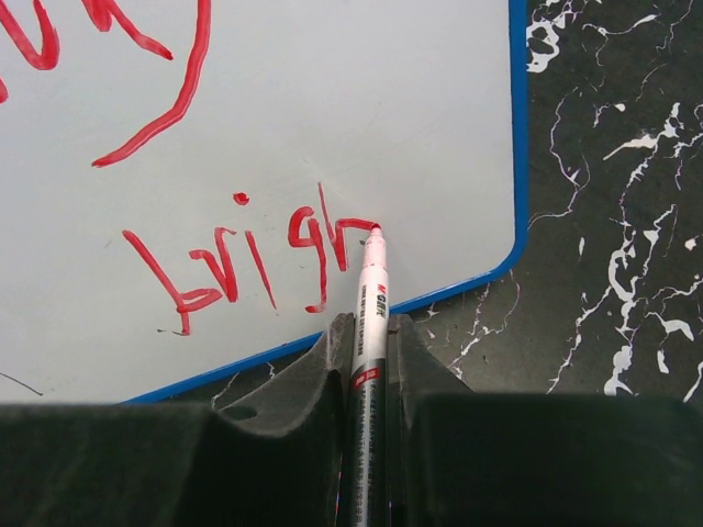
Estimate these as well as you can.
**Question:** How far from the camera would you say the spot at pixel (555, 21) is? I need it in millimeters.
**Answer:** 291

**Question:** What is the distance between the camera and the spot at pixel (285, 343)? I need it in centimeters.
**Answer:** 21.0

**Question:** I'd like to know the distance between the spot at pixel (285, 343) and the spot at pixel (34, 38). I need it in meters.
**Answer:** 0.133

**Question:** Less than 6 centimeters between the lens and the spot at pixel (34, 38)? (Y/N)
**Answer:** N

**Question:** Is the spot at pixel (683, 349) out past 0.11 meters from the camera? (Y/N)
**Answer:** Y

